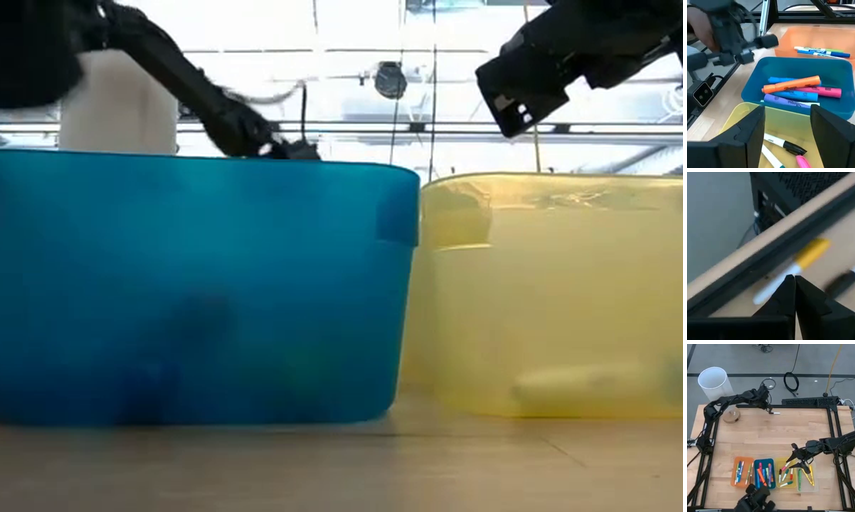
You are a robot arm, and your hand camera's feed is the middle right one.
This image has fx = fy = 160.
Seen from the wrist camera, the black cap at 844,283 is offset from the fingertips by 54 mm to the right.
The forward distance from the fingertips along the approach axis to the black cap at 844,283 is 40 mm.
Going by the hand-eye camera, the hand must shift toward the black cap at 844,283 down.
